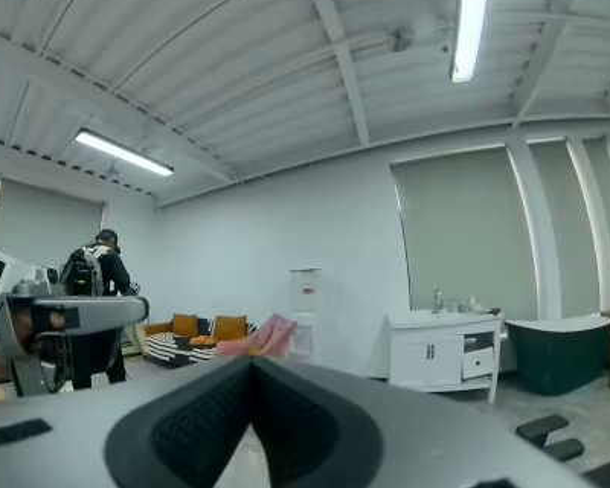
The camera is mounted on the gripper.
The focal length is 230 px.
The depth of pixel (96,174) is 2.641 m.
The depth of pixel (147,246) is 3.632 m.
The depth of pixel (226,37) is 1.247 m.
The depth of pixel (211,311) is 3.188 m.
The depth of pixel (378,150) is 2.798 m.
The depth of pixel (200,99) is 1.800 m.
